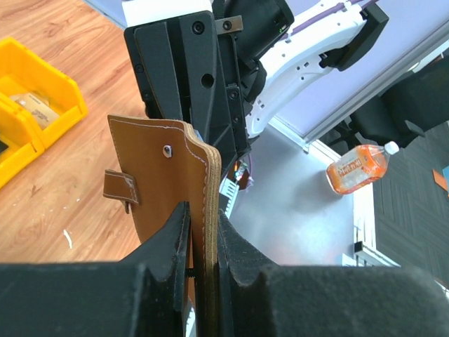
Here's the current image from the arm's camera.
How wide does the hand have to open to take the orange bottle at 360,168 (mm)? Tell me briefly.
Approximately 103 mm.
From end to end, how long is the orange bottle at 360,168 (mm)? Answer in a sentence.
I make the orange bottle at 360,168 about 202 mm.
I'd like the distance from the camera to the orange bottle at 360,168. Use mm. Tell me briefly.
Close to 822 mm.
